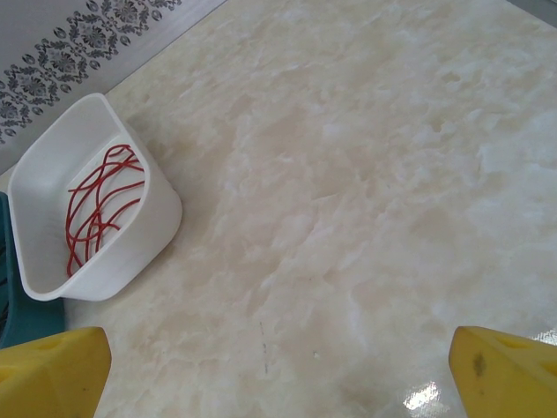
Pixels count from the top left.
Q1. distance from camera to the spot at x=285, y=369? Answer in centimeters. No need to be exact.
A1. About 25 centimeters

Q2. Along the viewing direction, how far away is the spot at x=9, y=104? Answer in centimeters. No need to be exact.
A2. About 51 centimeters

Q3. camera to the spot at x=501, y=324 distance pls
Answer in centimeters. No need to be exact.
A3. About 21 centimeters

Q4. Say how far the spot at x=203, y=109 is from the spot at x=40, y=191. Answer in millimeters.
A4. About 237 millimeters

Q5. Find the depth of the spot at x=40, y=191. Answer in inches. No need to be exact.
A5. About 17 inches

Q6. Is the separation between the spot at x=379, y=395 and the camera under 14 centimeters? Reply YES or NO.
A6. NO

